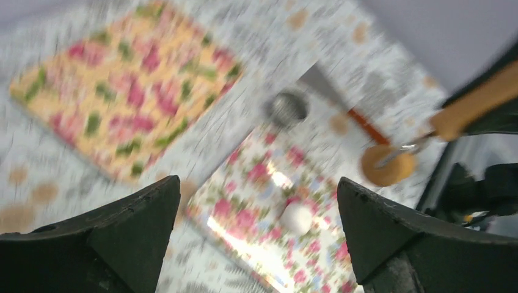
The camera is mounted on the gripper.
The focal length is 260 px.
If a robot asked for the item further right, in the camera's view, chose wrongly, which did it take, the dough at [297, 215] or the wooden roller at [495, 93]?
the dough
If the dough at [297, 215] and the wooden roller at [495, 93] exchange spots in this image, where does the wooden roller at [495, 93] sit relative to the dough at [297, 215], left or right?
left
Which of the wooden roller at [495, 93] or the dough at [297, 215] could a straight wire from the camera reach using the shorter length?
the wooden roller
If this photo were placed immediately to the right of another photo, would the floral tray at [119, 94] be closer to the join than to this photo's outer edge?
yes
